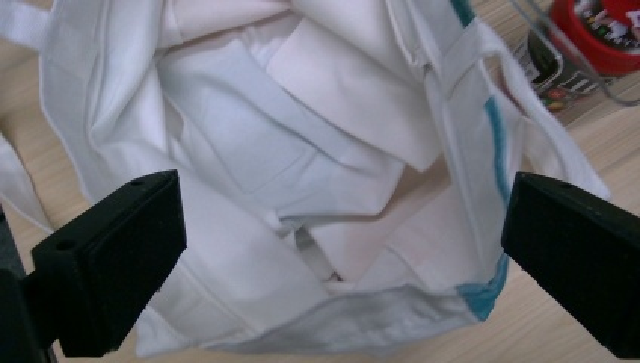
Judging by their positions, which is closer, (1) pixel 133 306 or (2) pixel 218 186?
(1) pixel 133 306

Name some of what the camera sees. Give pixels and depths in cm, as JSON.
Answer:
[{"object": "cloth bag", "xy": [302, 174], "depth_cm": 24.4}]

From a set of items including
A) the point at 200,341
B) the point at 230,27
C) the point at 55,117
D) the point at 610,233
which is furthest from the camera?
the point at 230,27

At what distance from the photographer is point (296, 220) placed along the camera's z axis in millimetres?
202

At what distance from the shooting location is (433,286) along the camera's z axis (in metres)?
0.16

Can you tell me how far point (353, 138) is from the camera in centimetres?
24.6

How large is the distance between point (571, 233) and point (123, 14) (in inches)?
10.39

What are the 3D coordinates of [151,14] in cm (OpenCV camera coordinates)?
(-11.6, -11.5, 22.4)

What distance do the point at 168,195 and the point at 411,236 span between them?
0.14 metres

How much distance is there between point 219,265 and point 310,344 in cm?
6.2

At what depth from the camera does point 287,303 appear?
0.552 feet

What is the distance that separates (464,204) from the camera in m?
0.15

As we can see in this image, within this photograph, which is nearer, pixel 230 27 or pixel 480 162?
pixel 480 162

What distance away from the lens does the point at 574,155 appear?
0.17m

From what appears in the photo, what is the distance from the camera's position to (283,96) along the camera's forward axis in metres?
0.26

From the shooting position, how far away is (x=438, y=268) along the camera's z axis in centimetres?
16.4

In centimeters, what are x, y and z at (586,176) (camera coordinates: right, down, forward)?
(13.8, -0.3, 16.9)
